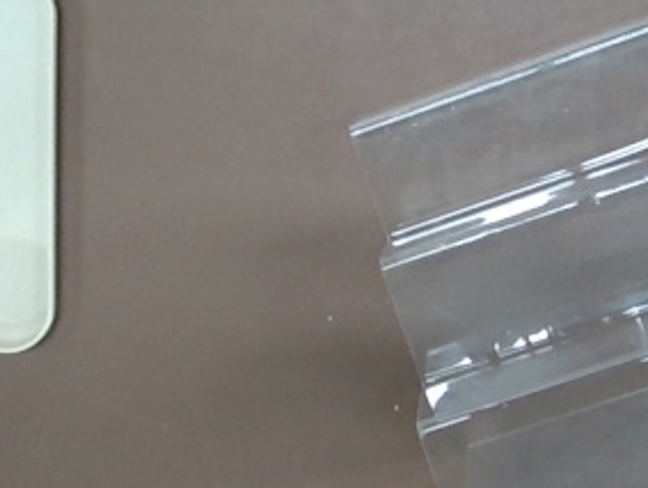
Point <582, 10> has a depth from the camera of 21.1 inches.
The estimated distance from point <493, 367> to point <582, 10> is 9.1 inches.
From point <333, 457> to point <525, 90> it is 10.9 inches.
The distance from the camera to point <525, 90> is 21.7 inches.
